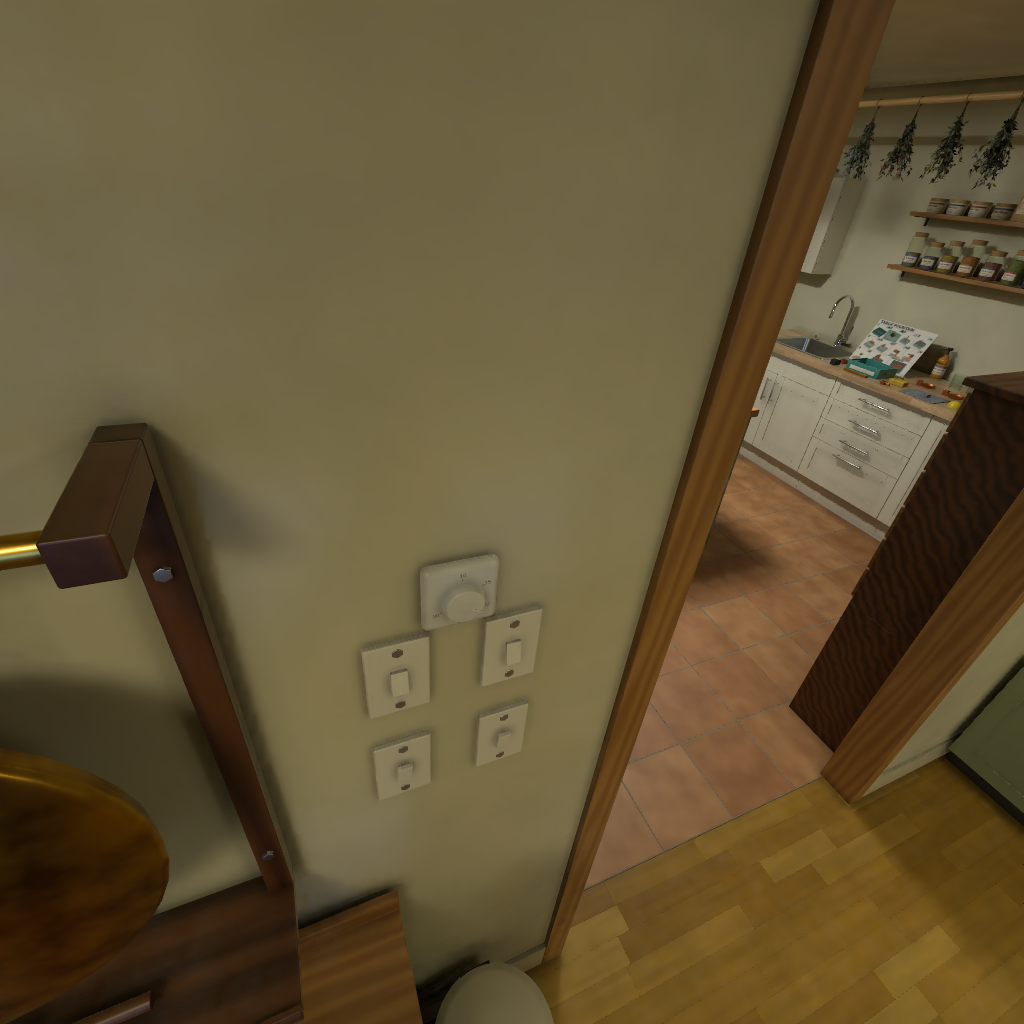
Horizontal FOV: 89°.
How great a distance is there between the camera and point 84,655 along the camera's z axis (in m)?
0.440

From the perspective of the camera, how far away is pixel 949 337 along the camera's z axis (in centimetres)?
330.4

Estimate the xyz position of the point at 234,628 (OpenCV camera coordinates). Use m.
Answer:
(-0.257, 0.108, 0.484)

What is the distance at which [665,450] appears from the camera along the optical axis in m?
0.578

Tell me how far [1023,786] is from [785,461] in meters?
2.472

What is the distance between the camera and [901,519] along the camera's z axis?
5.565ft

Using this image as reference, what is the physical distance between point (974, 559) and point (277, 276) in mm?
1792

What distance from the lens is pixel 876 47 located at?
410mm

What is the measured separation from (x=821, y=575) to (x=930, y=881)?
1.629m

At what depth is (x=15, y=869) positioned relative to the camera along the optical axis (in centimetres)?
35.5

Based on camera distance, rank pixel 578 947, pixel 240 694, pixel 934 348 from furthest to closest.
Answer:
1. pixel 934 348
2. pixel 578 947
3. pixel 240 694

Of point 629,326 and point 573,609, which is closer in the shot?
point 629,326

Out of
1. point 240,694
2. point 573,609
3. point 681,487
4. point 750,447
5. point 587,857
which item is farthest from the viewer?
point 750,447

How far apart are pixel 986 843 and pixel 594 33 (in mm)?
2621

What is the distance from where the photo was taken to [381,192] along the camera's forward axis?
0.346 meters

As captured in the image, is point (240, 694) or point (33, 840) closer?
point (33, 840)

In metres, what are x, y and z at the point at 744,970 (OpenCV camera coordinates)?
(0.653, 1.288, 1.469)

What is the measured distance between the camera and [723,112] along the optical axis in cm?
40.5

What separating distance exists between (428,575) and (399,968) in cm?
71.1

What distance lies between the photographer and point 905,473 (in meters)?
3.120

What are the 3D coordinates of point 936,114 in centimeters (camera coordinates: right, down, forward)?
(259.1, -242.6, 319.0)

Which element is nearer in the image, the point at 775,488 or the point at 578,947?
the point at 578,947

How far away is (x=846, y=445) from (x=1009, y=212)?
143.1 cm
